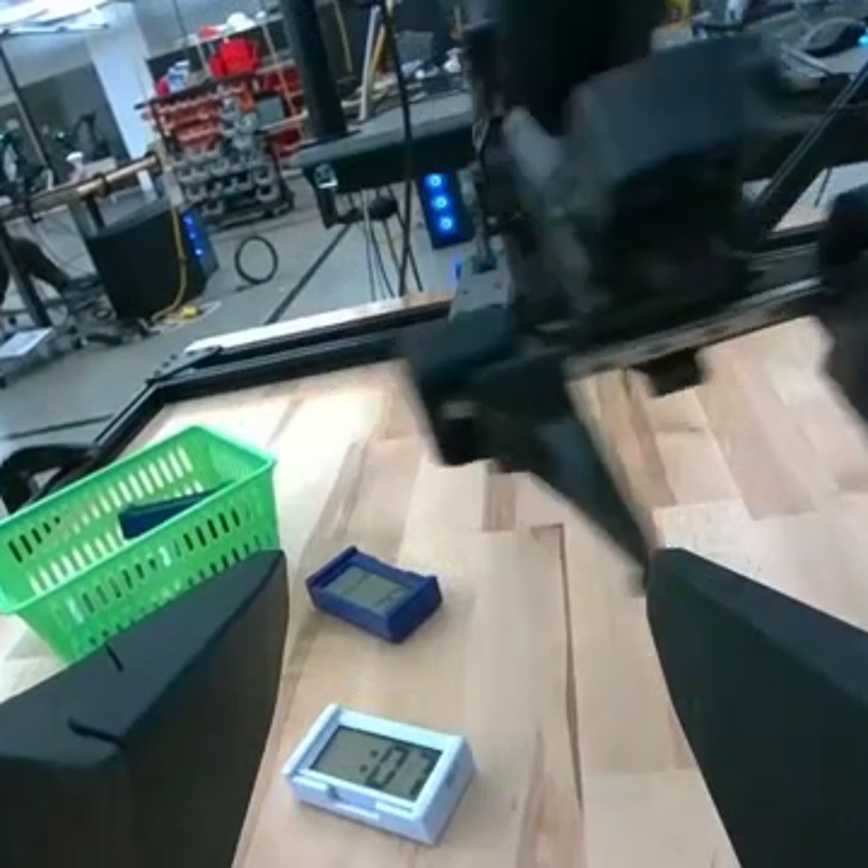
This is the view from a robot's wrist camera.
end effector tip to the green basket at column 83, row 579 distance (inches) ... 12
